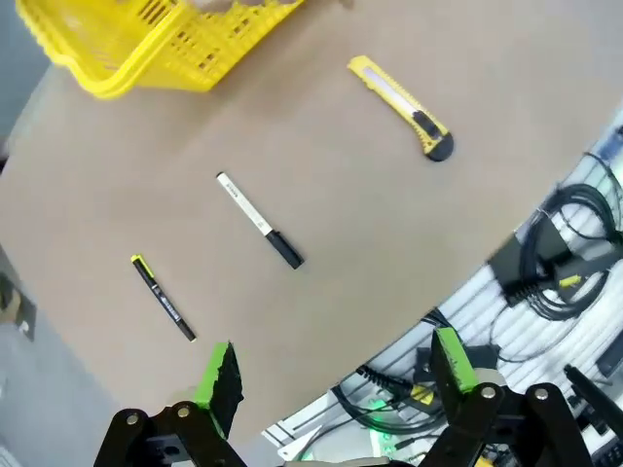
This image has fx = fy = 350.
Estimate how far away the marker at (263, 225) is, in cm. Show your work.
Real span ≈ 13.7 cm
Endpoints: (218, 174), (299, 265)
Apparent span = √((299 − 218)² + (265 − 174)²) = 122 px
Distance from the camera = focal length × real span ÷ apparent span = 350 × 13.7 ÷ 122 = 39.3 cm
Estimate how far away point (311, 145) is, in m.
0.37
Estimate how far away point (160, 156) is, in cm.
39.2
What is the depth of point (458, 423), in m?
0.08
